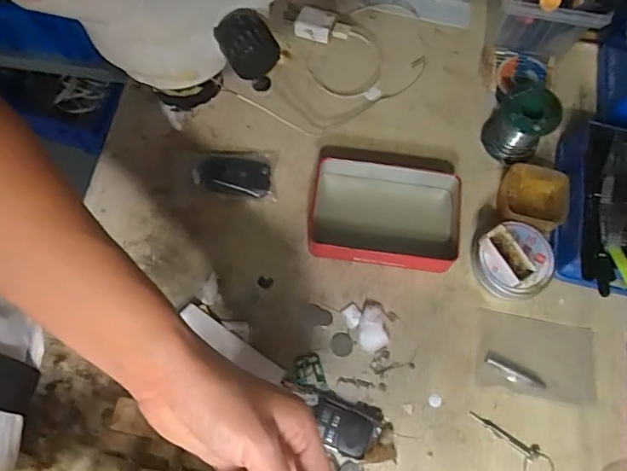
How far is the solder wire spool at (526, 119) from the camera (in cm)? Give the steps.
Endpoints: (551, 90), (491, 156)
Real span ≈ 8.4 cm
Apparent span = √((551 - 491)² + (156 - 90)²) = 89 px
Focal length ≈ 520 px
Distance = focal length × real span / apparent span = 520 × 8.4 / 89 = 49.1 cm
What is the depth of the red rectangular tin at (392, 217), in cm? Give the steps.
Endpoints: (308, 199), (460, 220)
Real span ≈ 13.7 cm
Apparent span = √((460 - 308)² + (220 - 199)²) = 153 px
Distance = focal length × real span / apparent span = 520 × 13.7 / 153 = 46.6 cm
